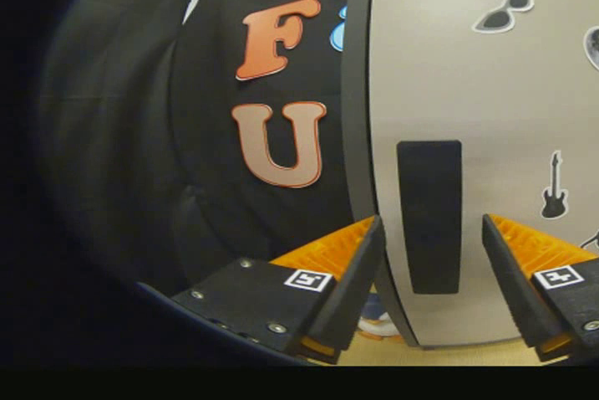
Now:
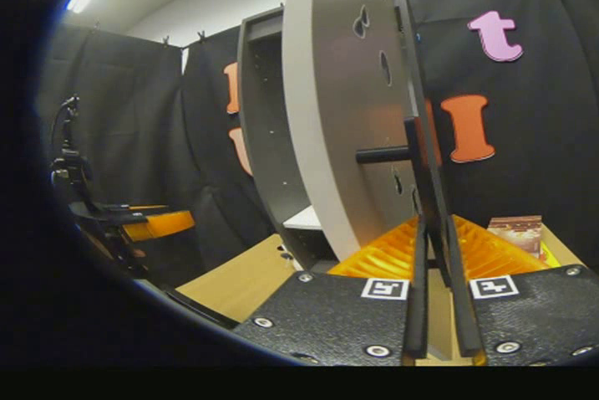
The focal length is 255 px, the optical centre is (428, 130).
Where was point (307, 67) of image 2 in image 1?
moved
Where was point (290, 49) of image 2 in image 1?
moved
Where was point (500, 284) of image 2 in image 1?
on the gripper
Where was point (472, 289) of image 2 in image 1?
on the gripper
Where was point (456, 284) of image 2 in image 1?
on the gripper
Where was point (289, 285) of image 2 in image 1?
on the gripper
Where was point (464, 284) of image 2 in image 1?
on the gripper
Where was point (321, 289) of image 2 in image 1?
on the gripper
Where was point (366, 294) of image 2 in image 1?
on the gripper
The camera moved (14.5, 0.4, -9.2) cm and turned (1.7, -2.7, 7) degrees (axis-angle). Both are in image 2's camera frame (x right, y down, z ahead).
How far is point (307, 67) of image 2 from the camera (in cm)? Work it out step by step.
Same point in image 1: it moved, so can't triangulate
Depth ~ 10.2 cm
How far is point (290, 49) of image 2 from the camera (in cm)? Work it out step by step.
Same point in image 1: it moved, so can't triangulate
Depth ~ 10.1 cm
